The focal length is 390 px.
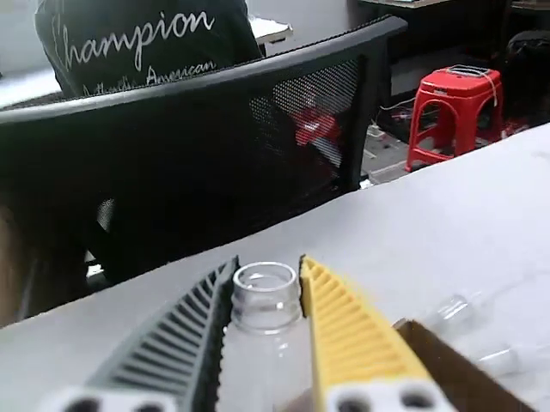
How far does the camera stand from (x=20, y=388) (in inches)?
13.62

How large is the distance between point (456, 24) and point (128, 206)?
204.1cm

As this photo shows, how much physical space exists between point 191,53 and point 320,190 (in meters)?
0.299

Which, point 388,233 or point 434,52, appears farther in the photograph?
point 434,52

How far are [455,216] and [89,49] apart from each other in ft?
1.861

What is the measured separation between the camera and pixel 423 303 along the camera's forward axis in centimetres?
34.7

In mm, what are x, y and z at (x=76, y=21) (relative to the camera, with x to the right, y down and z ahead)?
(-294, -274, 574)

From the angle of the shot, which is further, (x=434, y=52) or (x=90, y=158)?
(x=434, y=52)

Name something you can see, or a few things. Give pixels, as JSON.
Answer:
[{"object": "open-mouthed bottle", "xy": [265, 295]}]

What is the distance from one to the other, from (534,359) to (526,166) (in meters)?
0.318

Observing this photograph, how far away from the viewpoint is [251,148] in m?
0.473

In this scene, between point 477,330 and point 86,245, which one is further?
point 86,245

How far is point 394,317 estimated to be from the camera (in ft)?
1.116

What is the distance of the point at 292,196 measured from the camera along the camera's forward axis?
56.3 centimetres

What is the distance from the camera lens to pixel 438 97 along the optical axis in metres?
1.528

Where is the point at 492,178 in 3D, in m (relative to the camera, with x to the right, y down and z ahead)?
(0.282, -0.038, 0.506)

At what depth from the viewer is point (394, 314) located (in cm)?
34.3

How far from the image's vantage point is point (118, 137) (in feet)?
1.272
